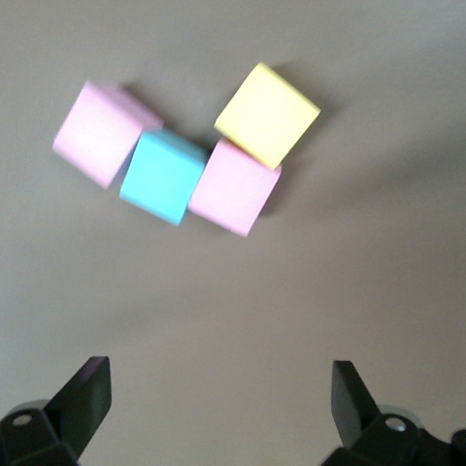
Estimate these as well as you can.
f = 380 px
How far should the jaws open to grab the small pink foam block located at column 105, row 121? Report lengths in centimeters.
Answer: 6.0 centimetres
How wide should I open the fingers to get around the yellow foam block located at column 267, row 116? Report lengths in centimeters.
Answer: 6.1 centimetres
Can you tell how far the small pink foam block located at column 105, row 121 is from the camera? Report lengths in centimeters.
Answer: 31.7 centimetres
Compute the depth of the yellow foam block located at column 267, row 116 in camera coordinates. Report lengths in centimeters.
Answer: 30.2 centimetres
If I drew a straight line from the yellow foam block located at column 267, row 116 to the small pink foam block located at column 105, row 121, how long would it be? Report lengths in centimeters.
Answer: 13.7 centimetres
